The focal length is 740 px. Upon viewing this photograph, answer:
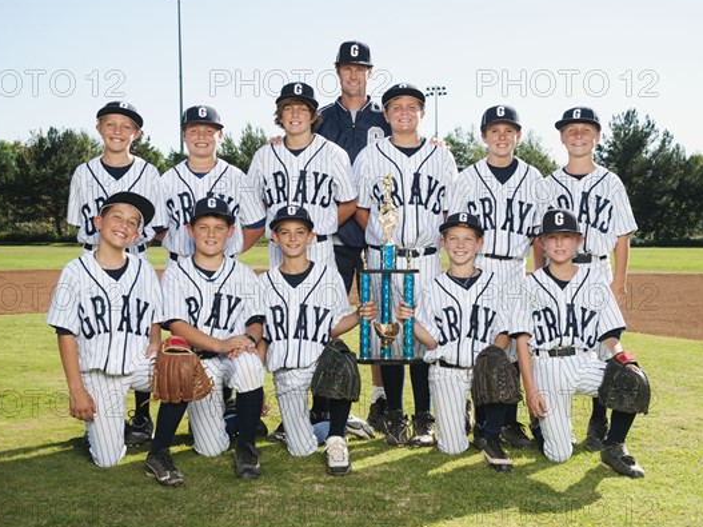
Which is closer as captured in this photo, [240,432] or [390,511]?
[390,511]

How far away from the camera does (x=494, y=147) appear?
15.5 feet

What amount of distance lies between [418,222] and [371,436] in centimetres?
139

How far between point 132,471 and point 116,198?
4.91ft

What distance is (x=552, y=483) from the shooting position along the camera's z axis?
12.4 ft

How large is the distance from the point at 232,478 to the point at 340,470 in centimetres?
56

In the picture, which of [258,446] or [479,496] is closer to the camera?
[479,496]

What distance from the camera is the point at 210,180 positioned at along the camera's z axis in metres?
4.77

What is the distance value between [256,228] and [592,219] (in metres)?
2.19

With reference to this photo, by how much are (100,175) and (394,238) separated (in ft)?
6.22

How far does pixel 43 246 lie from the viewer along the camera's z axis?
38717 millimetres

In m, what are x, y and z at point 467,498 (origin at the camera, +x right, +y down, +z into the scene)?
(0.55, 1.11, 3.50)

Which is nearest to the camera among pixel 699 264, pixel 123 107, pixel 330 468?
pixel 330 468

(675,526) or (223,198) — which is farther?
(223,198)

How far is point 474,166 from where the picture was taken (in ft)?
15.5

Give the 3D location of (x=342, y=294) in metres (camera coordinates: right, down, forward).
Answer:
(-0.06, 0.18, 4.42)

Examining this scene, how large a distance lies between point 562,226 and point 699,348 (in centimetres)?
483

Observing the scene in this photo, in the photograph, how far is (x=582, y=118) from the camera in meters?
4.66

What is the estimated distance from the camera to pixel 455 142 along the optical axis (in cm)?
6722

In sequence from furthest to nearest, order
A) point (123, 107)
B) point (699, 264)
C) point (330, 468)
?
point (699, 264) → point (123, 107) → point (330, 468)

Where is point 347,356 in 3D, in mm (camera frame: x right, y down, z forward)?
(-22, 518, 4089)

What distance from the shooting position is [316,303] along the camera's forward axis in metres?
4.33

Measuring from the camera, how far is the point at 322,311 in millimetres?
4339
